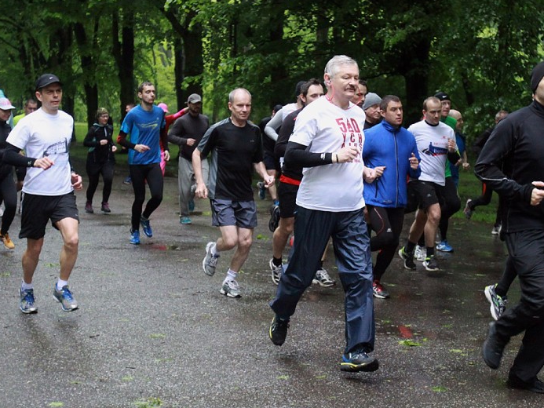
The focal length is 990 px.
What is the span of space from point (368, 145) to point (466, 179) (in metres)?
18.7

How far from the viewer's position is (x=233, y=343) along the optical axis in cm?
737

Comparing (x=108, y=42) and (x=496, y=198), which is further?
(x=108, y=42)

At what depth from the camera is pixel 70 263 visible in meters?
8.44

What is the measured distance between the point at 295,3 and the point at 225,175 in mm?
13747

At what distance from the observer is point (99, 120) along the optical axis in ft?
59.9

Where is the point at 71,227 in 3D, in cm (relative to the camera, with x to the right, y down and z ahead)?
(-170, 20, 840)

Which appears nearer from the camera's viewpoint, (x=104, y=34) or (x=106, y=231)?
(x=106, y=231)

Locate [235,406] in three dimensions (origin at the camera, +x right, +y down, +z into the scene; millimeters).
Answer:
(-210, 1179, 5726)

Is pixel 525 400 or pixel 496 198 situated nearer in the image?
pixel 525 400

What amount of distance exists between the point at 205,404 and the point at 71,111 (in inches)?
1704

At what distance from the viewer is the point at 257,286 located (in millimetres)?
9976

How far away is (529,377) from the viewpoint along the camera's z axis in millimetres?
6098

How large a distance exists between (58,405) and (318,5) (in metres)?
17.8

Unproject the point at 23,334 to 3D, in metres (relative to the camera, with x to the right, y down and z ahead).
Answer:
(-1.92, 1.01, 7.61)

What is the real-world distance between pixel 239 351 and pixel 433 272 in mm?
4741

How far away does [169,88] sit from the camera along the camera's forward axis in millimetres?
64702

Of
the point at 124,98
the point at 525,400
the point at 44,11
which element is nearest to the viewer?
the point at 525,400

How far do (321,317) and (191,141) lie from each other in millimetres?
6220

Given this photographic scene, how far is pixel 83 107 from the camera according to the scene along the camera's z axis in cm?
7414

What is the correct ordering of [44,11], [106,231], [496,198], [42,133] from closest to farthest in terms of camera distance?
1. [42,133]
2. [106,231]
3. [496,198]
4. [44,11]

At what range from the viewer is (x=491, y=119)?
17.1m

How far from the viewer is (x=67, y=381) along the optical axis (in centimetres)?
623
